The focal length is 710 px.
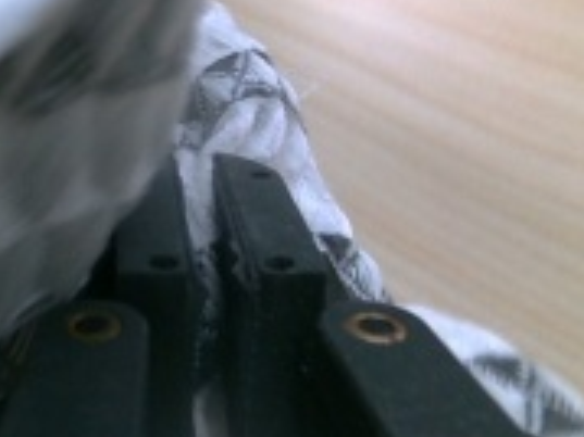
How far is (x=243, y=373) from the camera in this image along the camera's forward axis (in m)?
0.083

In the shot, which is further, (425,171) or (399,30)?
(399,30)

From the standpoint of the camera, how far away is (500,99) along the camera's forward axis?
238 mm

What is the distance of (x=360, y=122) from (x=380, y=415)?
0.176m

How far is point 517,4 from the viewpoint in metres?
0.265

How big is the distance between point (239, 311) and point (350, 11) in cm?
20.2

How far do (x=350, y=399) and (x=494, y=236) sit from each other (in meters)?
0.148

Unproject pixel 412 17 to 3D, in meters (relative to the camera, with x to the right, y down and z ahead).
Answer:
(0.041, -0.071, 0.262)

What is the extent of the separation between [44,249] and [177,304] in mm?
17

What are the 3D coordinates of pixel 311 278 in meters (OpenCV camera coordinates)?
(0.002, 0.006, 0.081)

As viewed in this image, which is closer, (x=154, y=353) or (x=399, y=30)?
(x=154, y=353)

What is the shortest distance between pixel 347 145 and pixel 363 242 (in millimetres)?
36

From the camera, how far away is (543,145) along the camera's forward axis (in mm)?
226

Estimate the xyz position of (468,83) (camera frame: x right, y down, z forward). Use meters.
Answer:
(0.054, -0.044, 0.242)

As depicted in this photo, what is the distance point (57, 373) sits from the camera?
0.061m

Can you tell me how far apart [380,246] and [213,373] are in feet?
0.382

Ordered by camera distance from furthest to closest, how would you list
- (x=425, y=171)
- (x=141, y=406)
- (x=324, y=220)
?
(x=425, y=171) → (x=324, y=220) → (x=141, y=406)

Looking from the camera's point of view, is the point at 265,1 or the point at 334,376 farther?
the point at 265,1

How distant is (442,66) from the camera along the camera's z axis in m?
0.247

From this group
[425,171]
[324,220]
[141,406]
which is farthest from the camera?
[425,171]

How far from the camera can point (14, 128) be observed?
0.071 metres

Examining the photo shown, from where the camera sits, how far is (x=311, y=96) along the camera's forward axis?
23.9 cm

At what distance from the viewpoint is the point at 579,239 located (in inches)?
8.13
